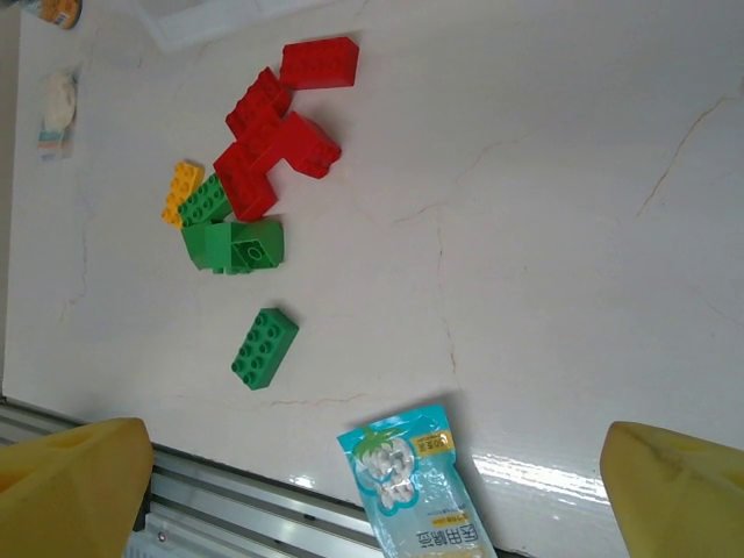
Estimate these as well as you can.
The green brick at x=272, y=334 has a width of 35 mm.
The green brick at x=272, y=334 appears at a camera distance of 373 mm.
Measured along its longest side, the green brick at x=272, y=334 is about 68 mm.
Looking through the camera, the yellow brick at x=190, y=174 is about 443 mm away.
